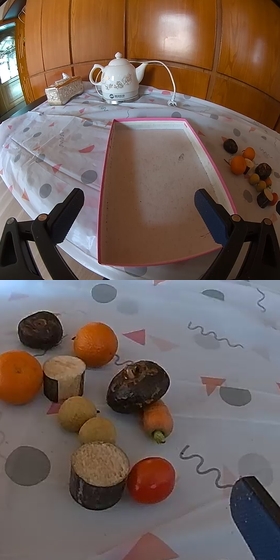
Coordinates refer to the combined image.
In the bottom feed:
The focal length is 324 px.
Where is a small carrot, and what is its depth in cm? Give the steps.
Location: (158, 421)
Endpoints: (145, 408), (170, 434)
Span in the image = sqrt((170 - 145)^2 + (434 - 408)^2) = 36 px
Real span: about 2.6 cm
Depth = focal length * real span / span in the image = 324 * 2.6 / 36 = 23.4 cm
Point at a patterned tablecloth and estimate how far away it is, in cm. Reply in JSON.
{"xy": [262, 435], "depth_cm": 23.6}
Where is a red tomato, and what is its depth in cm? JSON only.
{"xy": [151, 480], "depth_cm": 17.9}
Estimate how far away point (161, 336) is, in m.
0.34
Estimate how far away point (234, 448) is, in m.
0.23
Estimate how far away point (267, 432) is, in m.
0.24
